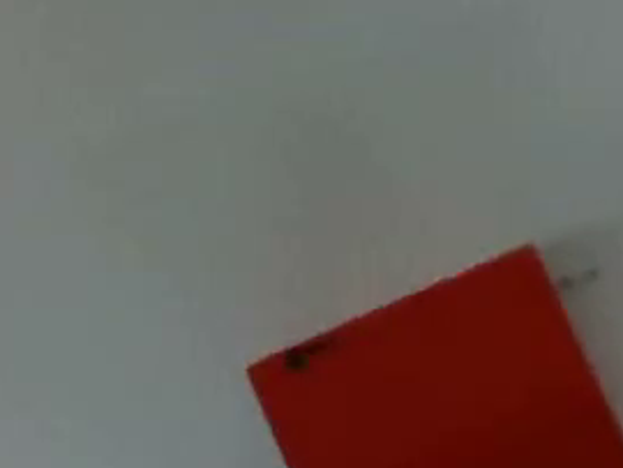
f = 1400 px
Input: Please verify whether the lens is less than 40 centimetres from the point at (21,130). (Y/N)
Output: Y
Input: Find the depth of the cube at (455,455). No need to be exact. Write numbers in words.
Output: twenty-one centimetres
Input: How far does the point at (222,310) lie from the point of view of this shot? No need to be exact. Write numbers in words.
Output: twenty-seven centimetres
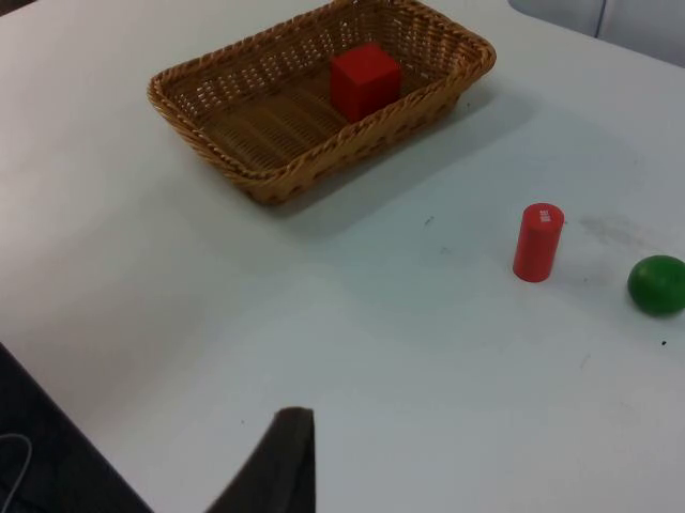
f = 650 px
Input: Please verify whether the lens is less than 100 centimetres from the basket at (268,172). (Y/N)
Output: Y
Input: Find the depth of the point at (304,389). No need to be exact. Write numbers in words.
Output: forty-six centimetres
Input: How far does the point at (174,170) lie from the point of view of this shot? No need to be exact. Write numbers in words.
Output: sixty-three centimetres
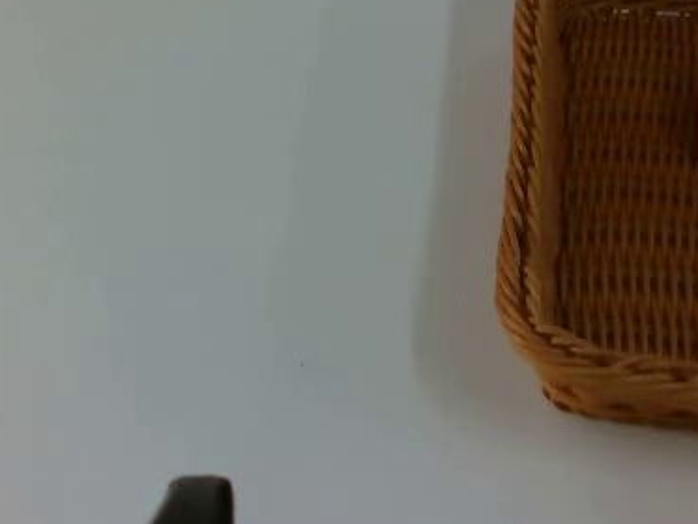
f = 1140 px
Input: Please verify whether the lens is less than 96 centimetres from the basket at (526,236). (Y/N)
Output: Y
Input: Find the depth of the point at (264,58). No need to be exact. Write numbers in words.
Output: sixty centimetres
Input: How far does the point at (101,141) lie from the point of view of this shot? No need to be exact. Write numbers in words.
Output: fifty-five centimetres
